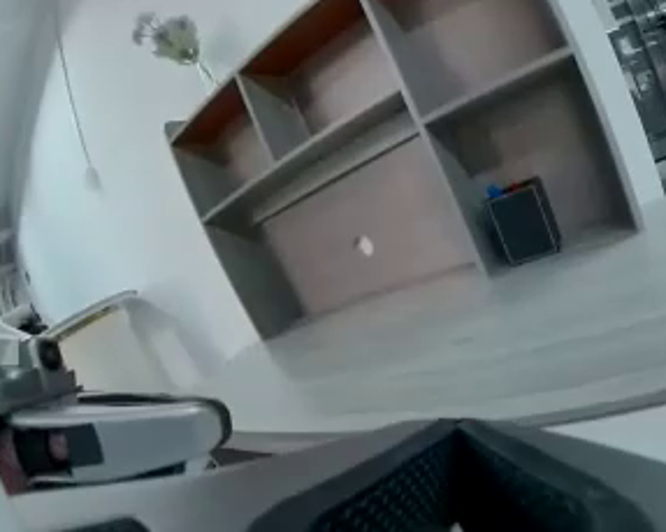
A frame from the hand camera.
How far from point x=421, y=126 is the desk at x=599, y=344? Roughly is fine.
roughly 38 centimetres
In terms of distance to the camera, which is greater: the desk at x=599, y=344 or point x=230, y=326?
point x=230, y=326
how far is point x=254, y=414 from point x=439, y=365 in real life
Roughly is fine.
roughly 28 centimetres
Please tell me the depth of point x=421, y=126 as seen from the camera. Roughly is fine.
roughly 48 centimetres
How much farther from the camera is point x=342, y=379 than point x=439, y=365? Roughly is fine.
roughly 10 centimetres
